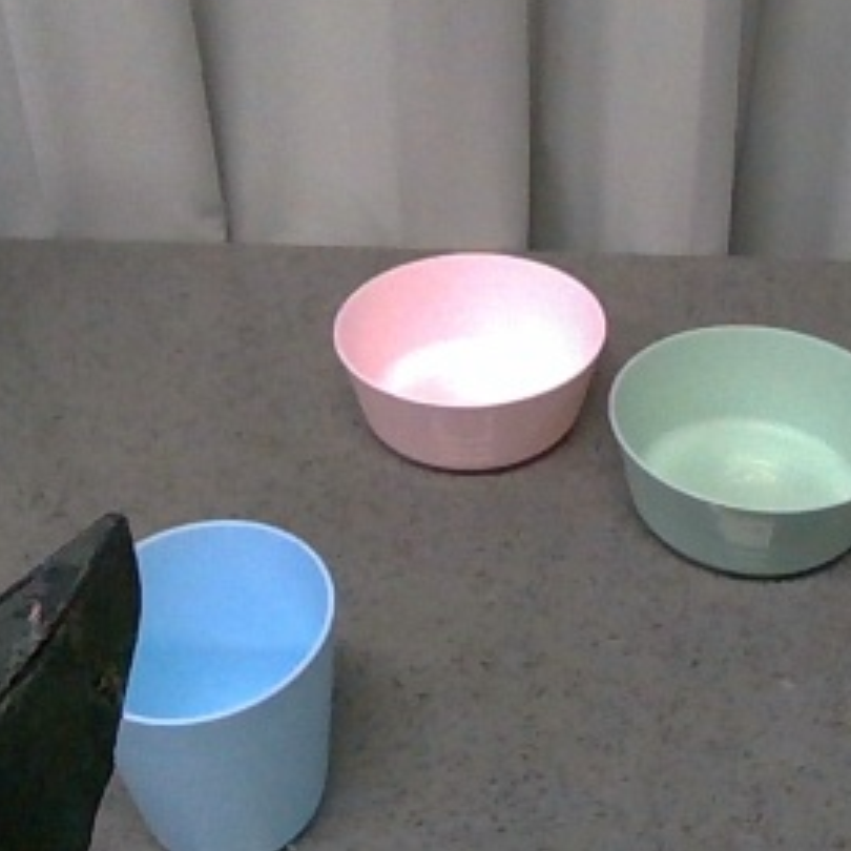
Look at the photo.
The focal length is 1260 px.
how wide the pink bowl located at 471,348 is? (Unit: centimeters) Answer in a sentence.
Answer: Edge to edge, the pink bowl located at 471,348 spans 11.4 centimeters.
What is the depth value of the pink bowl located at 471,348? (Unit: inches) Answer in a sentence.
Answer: The camera sees the pink bowl located at 471,348 at a depth of 24.0 inches.
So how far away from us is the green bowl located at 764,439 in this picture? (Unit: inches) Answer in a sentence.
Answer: In this image, the depth of the green bowl located at 764,439 is roughly 21.6 inches.
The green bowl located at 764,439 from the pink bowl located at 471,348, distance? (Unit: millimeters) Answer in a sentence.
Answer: The vector from the green bowl located at 764,439 to the pink bowl located at 471,348 has a length of 149 millimeters.
